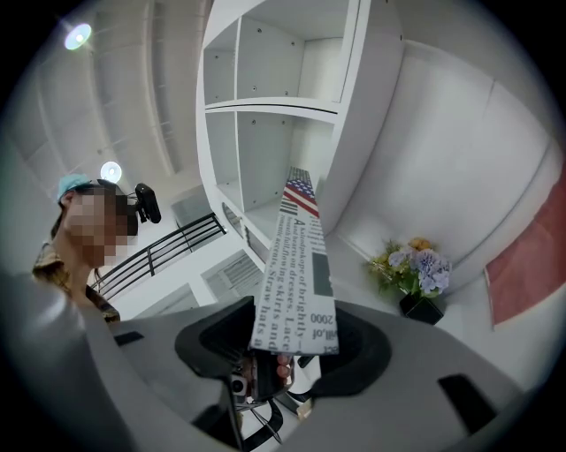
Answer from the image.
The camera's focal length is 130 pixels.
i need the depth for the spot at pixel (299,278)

Approximately 76 mm.

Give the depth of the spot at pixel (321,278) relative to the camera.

78 mm from the camera.

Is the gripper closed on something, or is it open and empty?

It is closed on an object with a newspaper-style print.

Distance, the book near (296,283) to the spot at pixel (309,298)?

11 mm or so.

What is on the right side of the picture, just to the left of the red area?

It is a bunch of purple and yellow flowers in a black pot.

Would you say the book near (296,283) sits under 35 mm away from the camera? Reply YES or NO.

NO

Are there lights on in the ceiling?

Yes, they are on.

